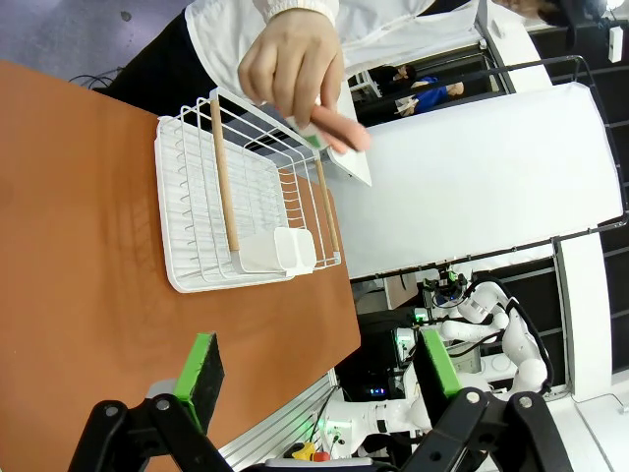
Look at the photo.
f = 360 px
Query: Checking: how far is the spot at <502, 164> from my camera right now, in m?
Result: The spot at <502, 164> sits about 1.648 m away.
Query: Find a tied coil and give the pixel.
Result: I can't spot any tied coil.
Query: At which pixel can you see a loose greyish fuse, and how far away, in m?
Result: I can't find the loose greyish fuse in this picture.
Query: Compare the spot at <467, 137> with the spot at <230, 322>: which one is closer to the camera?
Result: The spot at <230, 322> is nearer the lens.
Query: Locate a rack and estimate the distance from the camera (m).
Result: <247, 206>, 0.781 m
